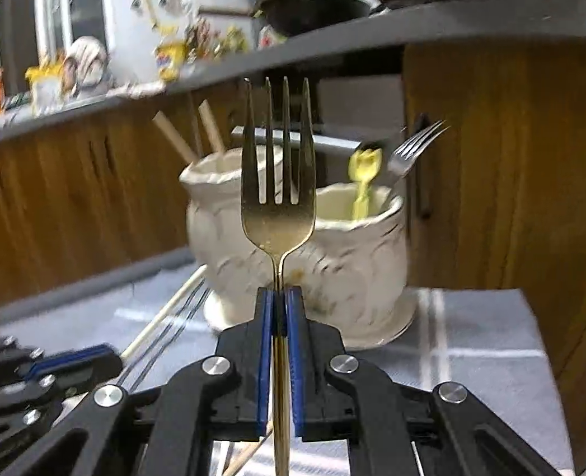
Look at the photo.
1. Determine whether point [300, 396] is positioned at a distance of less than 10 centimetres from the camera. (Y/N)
Y
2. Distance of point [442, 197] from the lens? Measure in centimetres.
44.5 centimetres
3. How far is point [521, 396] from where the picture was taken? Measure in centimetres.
19.5 centimetres
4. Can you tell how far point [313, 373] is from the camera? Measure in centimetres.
8.1 centimetres
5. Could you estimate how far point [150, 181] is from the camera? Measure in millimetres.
1307 millimetres
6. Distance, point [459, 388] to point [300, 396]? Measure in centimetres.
3.9 centimetres
